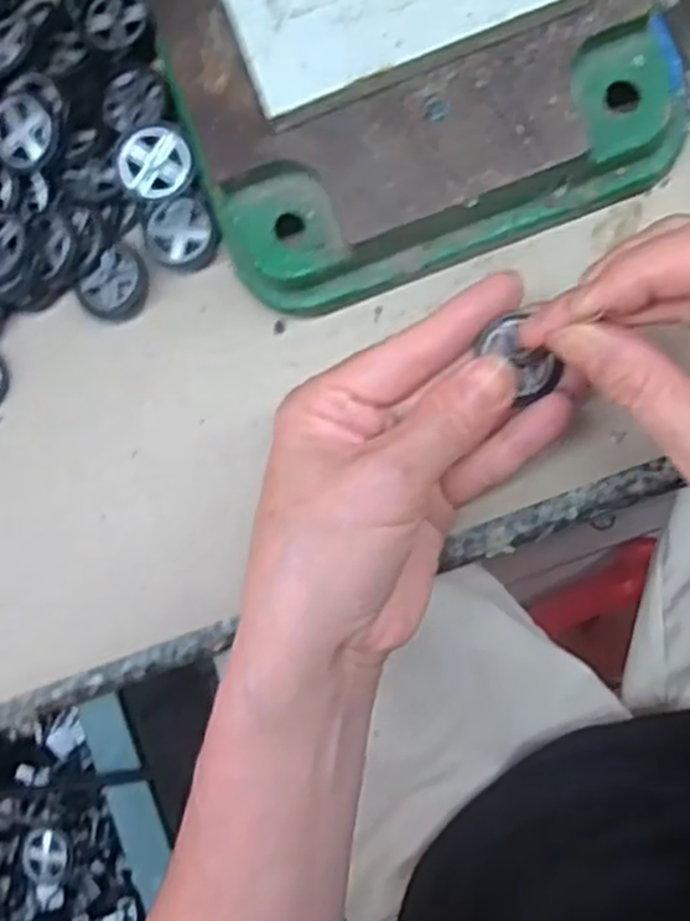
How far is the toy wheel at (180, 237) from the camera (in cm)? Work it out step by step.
Opposite edges: (183, 193), (183, 273)
Real size ~ 2.9 cm
Apparent size = 273 - 193 = 80 px
Focal length ~ 870 px
Depth = focal length * real size / apparent size = 870 * 2.9 / 80 = 31.5 cm
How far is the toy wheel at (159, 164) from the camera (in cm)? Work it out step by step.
Opposite edges: (154, 126), (154, 203)
Real size ~ 2.8 cm
Apparent size = 203 - 126 = 77 px
Depth = focal length * real size / apparent size = 870 * 2.8 / 77 = 31.6 cm
